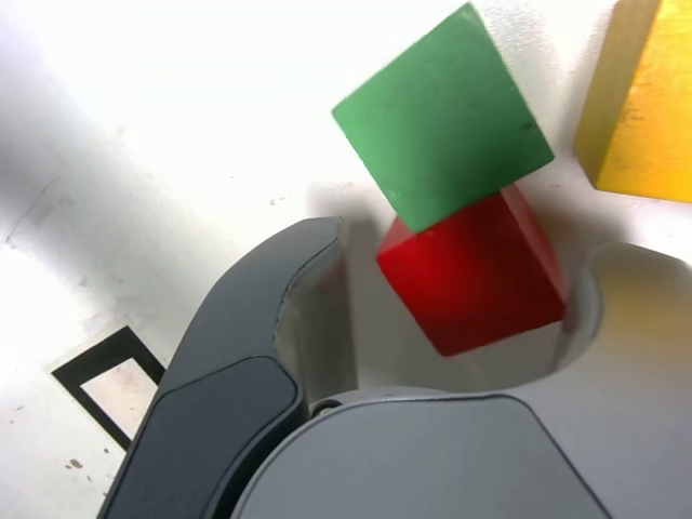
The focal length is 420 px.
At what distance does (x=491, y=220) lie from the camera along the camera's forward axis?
0.106 m

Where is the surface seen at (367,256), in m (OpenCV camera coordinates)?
(0.010, -0.001, 0.170)

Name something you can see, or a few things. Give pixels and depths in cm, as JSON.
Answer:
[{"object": "green cube", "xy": [444, 118], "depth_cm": 10.1}, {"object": "yellow cube", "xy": [649, 107], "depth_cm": 8.6}, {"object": "red cube", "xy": [476, 276], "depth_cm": 11.3}]

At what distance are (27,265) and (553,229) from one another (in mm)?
276

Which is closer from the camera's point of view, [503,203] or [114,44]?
[503,203]

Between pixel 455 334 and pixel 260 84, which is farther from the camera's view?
pixel 260 84

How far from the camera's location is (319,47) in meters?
0.139

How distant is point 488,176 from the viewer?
10.3 centimetres

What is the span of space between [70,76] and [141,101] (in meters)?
0.035

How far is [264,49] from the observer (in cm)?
14.5

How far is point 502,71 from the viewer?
9.2 centimetres

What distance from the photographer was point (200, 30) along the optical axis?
15.0cm

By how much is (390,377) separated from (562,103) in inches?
5.13

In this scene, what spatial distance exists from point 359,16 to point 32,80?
15.0 cm

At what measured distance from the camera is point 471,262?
0.112 meters

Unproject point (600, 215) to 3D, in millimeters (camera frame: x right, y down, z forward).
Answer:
(83, -14, 135)

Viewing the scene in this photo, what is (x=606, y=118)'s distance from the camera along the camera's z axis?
0.099 m

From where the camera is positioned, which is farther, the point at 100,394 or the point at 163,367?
the point at 100,394
